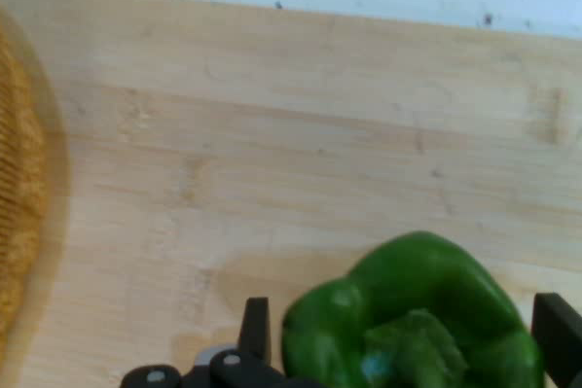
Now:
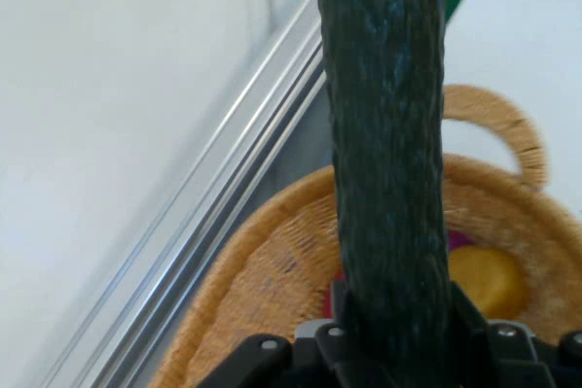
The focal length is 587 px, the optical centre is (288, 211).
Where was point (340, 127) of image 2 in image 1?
out of view
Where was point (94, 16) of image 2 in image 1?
out of view
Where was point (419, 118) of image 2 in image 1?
out of view
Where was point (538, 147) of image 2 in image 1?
out of view
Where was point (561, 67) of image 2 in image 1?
out of view
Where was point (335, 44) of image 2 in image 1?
out of view
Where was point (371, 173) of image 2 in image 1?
out of view
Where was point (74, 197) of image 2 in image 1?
out of view
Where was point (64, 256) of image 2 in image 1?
out of view
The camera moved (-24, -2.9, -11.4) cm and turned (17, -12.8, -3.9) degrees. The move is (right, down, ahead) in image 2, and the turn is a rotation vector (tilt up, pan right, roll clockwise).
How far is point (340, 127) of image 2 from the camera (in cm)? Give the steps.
In image 1: out of view, so can't triangulate
Depth ≈ 14.6 cm
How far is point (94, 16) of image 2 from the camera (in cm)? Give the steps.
In image 1: out of view, so can't triangulate
Depth ≈ 45.8 cm
